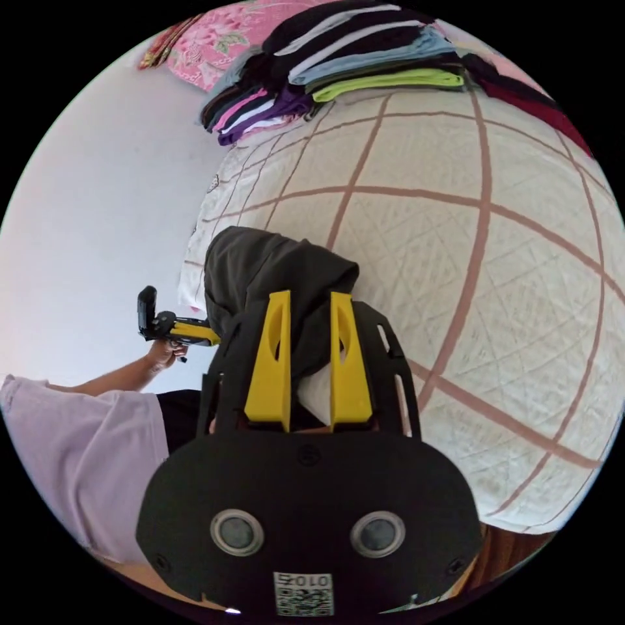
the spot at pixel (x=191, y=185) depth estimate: 603 mm
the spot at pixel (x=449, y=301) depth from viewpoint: 168 mm
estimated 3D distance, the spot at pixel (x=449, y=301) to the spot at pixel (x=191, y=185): 1044 mm
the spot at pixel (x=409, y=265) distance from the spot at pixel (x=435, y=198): 97 mm
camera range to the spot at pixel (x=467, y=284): 154 mm
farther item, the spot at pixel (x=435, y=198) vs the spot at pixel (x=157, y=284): The spot at pixel (x=157, y=284)
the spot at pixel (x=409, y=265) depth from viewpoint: 197 mm
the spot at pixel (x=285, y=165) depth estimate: 372 mm
